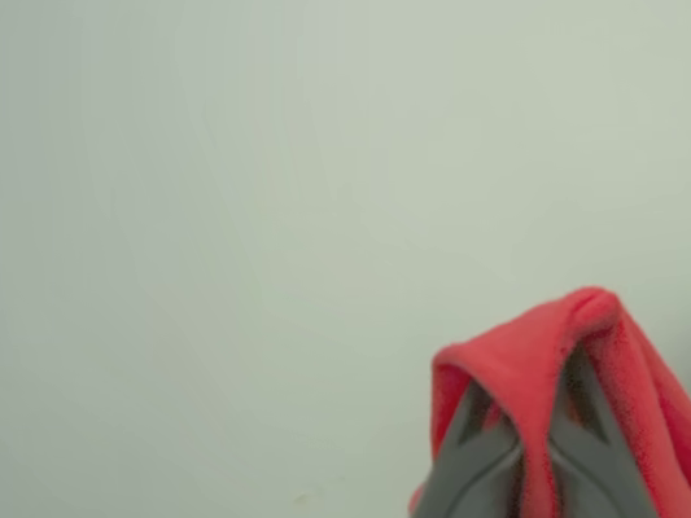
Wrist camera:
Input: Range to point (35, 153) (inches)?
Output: About 20.6 in.
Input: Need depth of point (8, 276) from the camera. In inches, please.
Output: Roughly 21.4 in.
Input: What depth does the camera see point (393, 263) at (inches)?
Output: Somewhere near 23.9 in.
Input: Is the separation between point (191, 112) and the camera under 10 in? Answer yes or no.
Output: no
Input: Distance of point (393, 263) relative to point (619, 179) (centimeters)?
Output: Close to 25.5 cm.
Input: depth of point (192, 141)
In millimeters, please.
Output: Looks like 542 mm.
